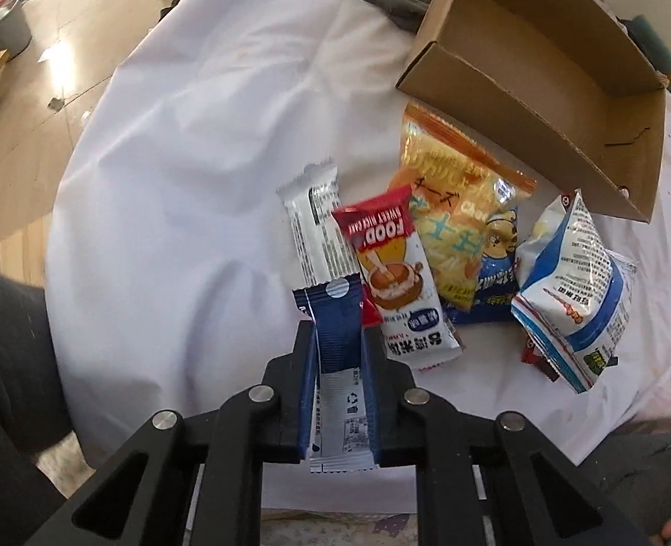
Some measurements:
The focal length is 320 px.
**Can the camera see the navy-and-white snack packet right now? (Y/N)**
Y

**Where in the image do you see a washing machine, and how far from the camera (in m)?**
I'd need a view that shows the washing machine, and this one doesn't.

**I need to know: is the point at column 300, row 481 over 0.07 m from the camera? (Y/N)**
Y

